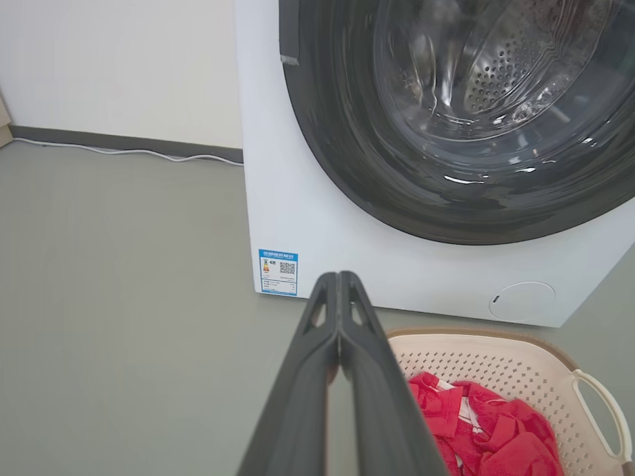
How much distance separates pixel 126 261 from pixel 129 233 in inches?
2.93

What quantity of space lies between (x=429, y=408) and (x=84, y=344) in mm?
511

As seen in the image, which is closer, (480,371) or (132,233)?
(480,371)

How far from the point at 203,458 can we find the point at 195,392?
0.294 ft

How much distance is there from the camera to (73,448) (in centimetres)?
41.2

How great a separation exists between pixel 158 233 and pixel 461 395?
0.616m

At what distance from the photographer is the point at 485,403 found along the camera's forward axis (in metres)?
0.450

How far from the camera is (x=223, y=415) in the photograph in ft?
1.523

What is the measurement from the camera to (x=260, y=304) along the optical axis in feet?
1.967

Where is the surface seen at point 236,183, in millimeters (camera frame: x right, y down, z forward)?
(-195, -132, 845)

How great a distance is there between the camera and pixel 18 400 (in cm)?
43.8

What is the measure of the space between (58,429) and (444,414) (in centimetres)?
51.0

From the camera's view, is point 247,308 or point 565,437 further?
point 247,308

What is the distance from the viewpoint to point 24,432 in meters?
0.415

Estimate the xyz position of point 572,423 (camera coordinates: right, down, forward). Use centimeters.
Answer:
(32.2, 23.5, 37.9)

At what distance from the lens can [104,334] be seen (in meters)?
0.517

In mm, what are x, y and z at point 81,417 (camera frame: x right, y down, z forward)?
(-310, 236, 437)

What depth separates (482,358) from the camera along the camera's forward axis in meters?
0.487

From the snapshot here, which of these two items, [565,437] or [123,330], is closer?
[565,437]

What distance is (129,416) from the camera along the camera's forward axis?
17.61 inches

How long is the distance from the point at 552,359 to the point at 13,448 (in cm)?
70.7
